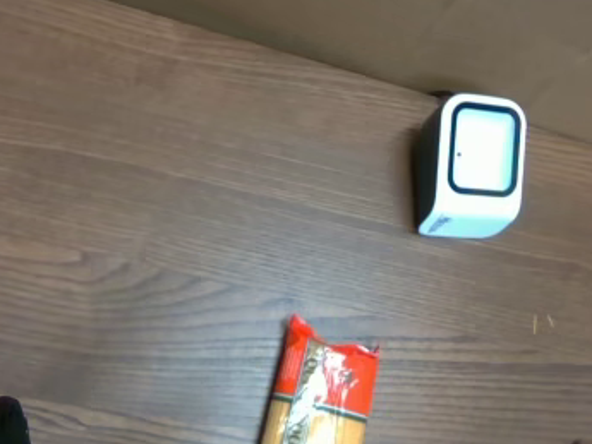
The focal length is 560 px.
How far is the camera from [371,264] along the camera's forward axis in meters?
0.54

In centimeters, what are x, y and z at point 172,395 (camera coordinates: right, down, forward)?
(-10.2, 14.4, 46.3)

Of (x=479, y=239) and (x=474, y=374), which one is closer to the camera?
(x=474, y=374)

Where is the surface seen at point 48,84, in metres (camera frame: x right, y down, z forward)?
(-0.228, -0.127, 0.524)

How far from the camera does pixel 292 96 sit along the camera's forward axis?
577 millimetres

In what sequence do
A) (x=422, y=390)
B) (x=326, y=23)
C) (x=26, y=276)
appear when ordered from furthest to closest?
(x=326, y=23)
(x=422, y=390)
(x=26, y=276)

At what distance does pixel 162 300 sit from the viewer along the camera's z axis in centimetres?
48.5

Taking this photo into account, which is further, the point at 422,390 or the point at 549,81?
the point at 549,81

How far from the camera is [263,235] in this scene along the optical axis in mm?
523

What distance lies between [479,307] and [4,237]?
17.34 inches

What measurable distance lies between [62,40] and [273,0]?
0.20m

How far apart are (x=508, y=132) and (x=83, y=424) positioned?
44.9 cm

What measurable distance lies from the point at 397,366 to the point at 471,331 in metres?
0.09

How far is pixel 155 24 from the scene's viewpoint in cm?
56.8

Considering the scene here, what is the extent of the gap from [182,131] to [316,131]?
0.437 feet

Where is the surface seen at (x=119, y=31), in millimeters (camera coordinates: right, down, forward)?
(-174, -188, 557)

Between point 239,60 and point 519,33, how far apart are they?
0.892 ft

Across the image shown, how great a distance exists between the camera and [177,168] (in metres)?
0.53

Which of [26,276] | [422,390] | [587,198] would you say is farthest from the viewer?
[587,198]

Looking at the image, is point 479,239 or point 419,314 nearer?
point 419,314

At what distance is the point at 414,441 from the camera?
1.621 ft

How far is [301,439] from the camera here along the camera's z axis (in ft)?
1.45

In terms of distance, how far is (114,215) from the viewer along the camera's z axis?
499 mm
